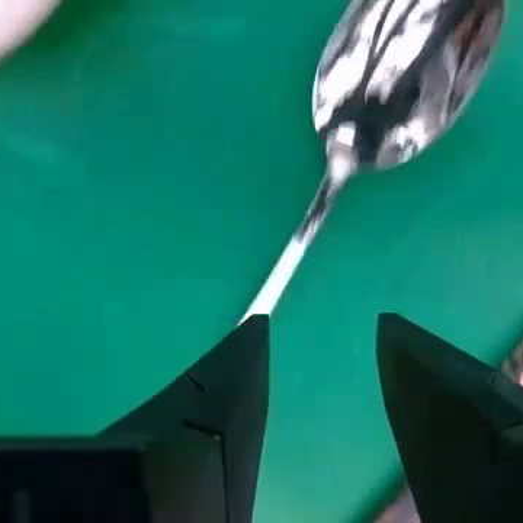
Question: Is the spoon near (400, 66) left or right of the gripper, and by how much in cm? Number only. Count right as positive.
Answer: +1.5

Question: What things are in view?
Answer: A metal spoon, two dark gripper jaws, a green surface and some partly visible pale things at the edges.

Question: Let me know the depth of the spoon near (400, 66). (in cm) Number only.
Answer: 11.0

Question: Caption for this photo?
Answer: Spoon near gripper jaws

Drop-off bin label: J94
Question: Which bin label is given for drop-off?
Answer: The drop-off bin label is J94.

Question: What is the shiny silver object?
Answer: It is a metal spoon.

